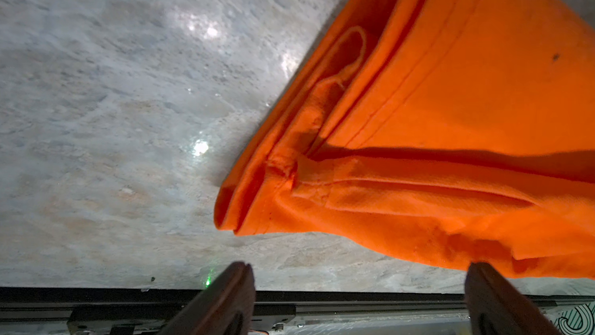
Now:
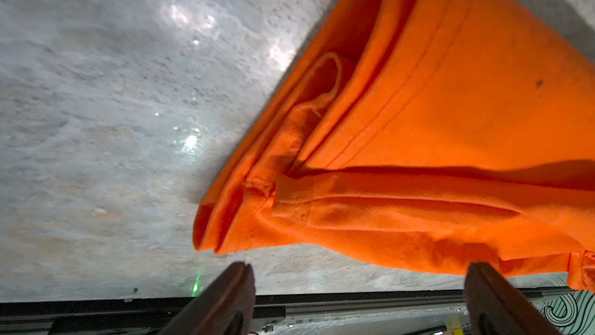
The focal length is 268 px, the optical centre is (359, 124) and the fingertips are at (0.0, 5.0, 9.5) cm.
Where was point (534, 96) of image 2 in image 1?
[550, 70]
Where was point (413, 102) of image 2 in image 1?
[434, 72]
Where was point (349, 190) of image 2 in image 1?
[368, 174]
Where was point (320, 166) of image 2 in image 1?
[340, 144]
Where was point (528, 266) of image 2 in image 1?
[542, 267]
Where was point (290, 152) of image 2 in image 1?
[312, 129]
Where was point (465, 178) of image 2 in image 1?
[480, 165]
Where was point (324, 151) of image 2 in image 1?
[346, 126]
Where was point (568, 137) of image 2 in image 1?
[583, 120]
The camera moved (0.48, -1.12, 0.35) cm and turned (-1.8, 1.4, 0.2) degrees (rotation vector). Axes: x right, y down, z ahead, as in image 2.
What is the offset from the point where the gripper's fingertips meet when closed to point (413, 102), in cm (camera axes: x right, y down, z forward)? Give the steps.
In image 1: (434, 72)
Lens distortion: small
Corrected for the turn = (434, 72) rotated by (1.8, -1.4, -0.2) degrees = (427, 63)
Parallax in y = 63 − 102 = -39 px
Pixels from centre = 63 − 124 = -61 px
Depth = (focal length × move down − pixels from centre × move ahead) ÷ parallax = (268 × (-1.12) − (-61) × 0.35) ÷ (-39) = (-300.16 − (-21.35)) ÷ (-39) = -278.81 ÷ (-39) = 7.1 cm
Right of the camera = (x − centre x) × depth ÷ focal length = (413 − 359) × 7.1 ÷ 268 = 1.4 cm
Down from the camera = (y − centre y) × depth ÷ focal length = (102 − 124) × 7.1 ÷ 268 = -0.6 cm
Offset = (right, down, depth) − fingertips = (1.4, -0.6, 7.1) − (0.0, 5.0, 9.5) = (1.4, -5.6, -2.4) cm
Would closing now pinch that exact spot? no
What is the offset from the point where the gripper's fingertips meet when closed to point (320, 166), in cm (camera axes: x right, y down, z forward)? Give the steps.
In image 1: (340, 144)
Lens distortion: small
Corrected for the turn = (340, 144) rotated by (1.8, -1.4, -0.2) degrees = (334, 136)
Parallax in y = 136 − 166 = -30 px
Pixels from centre = 136 − 124 = 12 px
Depth = (focal length × move down − pixels from centre × move ahead) ÷ parallax = (268 × (-1.12) − 12 × 0.35) ÷ (-30) = (-300.16 − 4.2) ÷ (-30) = -304.36 ÷ (-30) = 10.1 cm
Right of the camera = (x − centre x) × depth ÷ focal length = (320 − 359) × 10.1 ÷ 268 = -1.5 cm
Down from the camera = (y − centre y) × depth ÷ focal length = (166 − 124) × 10.1 ÷ 268 = 1.6 cm
Offset = (right, down, depth) − fingertips = (-1.5, 1.6, 10.1) − (0.0, 5.0, 9.5) = (-1.5, -3.4, 0.6) cm
Would closing now pinch that exact spot? no
